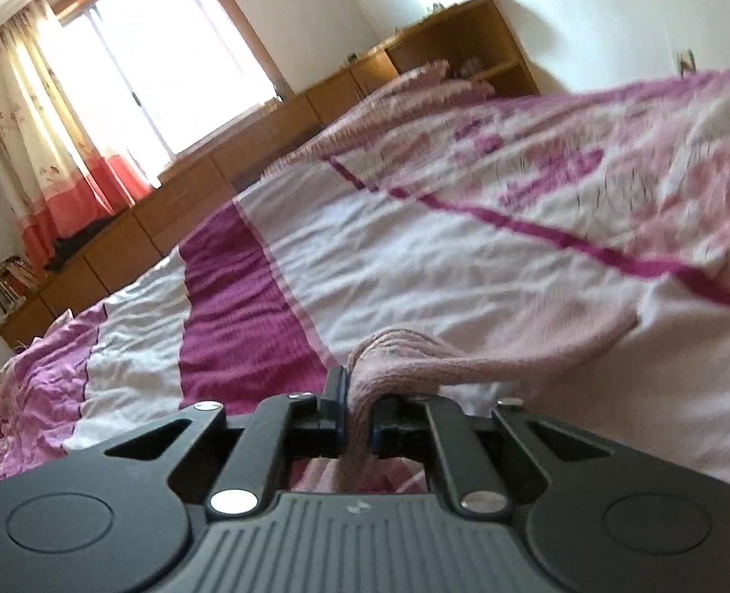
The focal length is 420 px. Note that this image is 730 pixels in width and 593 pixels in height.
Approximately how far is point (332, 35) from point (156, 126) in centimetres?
133.4

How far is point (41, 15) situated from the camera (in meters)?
1.66

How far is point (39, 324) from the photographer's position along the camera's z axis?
6.386 feet

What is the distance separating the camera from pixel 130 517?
4.8 centimetres

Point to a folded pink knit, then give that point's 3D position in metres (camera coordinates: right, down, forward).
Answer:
(417,87), at (0.127, -0.496, 0.913)

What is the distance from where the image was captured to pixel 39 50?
1.72 metres

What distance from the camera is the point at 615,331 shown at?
19.2 cm

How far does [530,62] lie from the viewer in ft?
5.41

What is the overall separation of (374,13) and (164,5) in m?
1.47

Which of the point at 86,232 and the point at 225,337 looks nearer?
the point at 225,337

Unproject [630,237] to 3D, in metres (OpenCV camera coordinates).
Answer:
(0.182, -0.038, 0.247)

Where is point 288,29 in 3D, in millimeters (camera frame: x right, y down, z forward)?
(-508, -1772, 2385)

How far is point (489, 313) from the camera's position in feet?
0.92

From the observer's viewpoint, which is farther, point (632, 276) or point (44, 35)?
point (44, 35)

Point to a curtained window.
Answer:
(147,64)

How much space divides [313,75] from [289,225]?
7.233 ft

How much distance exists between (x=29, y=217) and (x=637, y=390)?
2.90 m

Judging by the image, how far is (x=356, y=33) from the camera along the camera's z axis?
99.89 inches

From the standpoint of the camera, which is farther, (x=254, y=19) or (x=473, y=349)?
(x=254, y=19)
